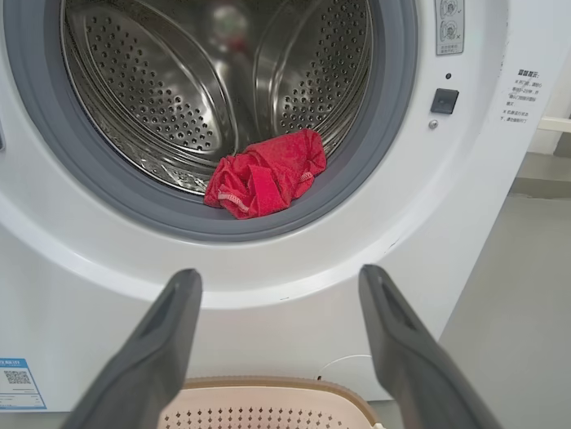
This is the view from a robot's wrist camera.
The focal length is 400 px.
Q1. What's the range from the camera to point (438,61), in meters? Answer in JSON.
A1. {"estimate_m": 0.345}

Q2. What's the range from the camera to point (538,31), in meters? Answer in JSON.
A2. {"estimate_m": 0.323}

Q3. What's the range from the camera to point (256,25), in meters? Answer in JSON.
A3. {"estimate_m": 0.634}

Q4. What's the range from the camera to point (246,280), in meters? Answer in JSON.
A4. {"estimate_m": 0.442}

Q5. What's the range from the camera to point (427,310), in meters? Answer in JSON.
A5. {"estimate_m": 0.475}

